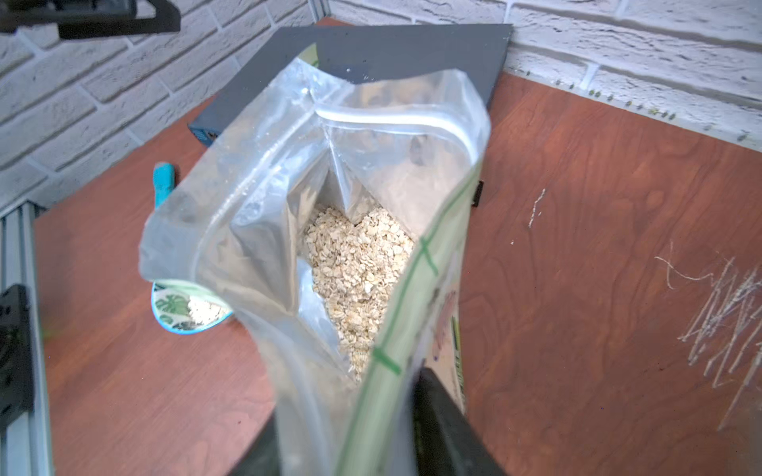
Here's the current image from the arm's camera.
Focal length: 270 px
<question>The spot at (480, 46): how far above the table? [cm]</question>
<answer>4.7 centimeters</answer>
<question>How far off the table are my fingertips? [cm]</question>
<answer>16.4 centimeters</answer>
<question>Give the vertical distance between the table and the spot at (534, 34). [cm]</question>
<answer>4.3 centimeters</answer>
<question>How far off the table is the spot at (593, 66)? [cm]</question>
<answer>2.2 centimeters</answer>
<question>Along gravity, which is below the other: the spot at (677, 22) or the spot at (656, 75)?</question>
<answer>the spot at (656, 75)</answer>
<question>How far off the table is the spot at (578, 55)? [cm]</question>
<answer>3.1 centimeters</answer>
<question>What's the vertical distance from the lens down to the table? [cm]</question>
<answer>26.9 centimeters</answer>
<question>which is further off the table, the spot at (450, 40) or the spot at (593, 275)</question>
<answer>the spot at (450, 40)</answer>
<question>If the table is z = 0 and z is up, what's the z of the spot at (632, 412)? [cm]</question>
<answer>0.0 centimeters</answer>
